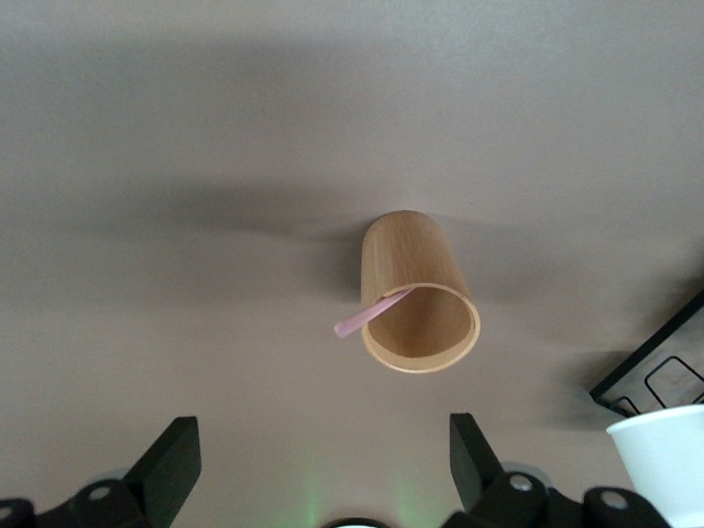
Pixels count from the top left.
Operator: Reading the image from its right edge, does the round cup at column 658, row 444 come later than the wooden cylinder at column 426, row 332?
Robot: no
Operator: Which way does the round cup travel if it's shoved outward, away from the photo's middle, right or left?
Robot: right
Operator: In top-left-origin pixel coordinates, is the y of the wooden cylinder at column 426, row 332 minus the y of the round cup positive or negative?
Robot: negative
